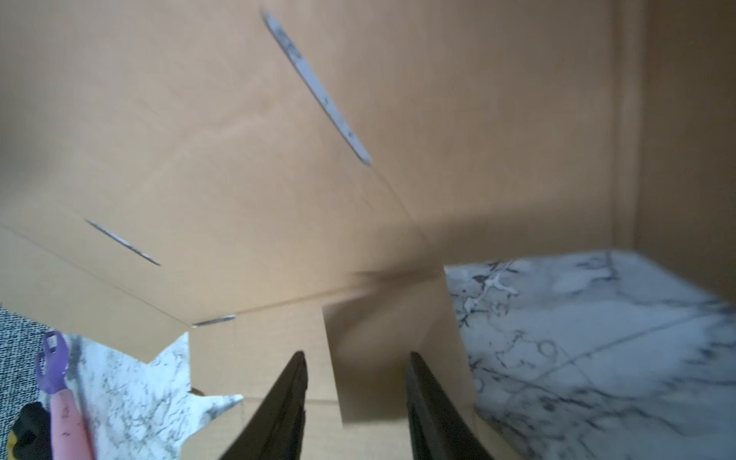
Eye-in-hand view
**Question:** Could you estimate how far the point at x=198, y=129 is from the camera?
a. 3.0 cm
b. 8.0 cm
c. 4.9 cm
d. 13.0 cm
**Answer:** b. 8.0 cm

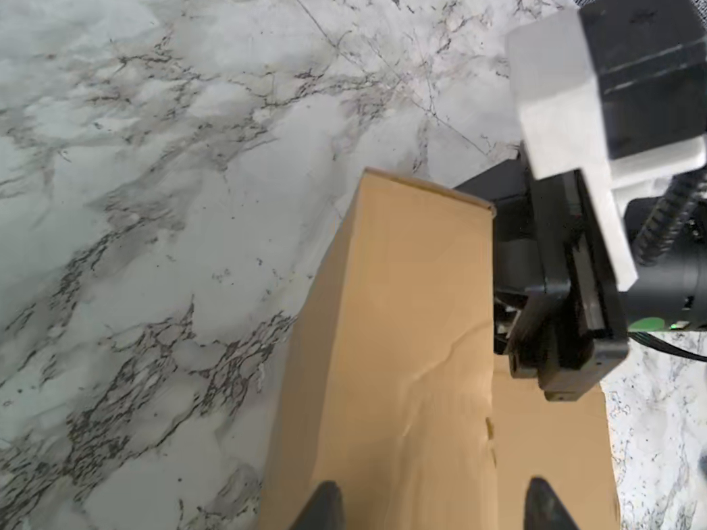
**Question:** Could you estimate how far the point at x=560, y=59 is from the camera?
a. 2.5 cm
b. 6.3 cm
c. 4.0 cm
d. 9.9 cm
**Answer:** d. 9.9 cm

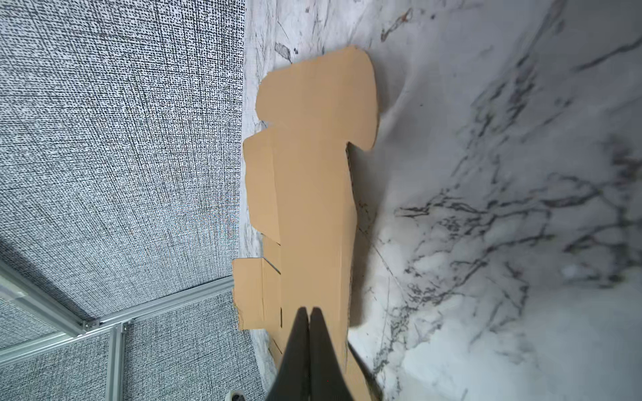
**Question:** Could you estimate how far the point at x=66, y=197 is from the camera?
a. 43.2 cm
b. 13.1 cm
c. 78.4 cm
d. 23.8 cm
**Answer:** a. 43.2 cm

